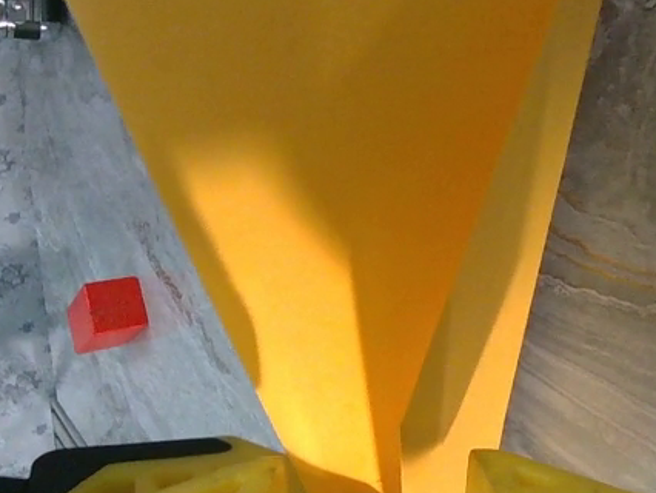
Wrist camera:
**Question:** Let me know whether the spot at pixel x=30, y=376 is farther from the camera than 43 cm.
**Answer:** yes

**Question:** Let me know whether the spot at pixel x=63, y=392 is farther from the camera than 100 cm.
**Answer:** no

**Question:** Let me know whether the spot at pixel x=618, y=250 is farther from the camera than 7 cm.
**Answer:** yes

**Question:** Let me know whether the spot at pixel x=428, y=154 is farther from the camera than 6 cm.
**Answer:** yes

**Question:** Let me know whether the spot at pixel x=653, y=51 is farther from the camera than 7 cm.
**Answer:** yes

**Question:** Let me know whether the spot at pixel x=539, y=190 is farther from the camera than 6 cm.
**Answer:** yes

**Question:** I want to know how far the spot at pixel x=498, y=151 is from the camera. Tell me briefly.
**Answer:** The camera is 9.7 cm from the spot at pixel x=498, y=151.

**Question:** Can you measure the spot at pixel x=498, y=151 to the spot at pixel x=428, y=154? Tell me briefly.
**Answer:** The distance is about 1.2 cm.

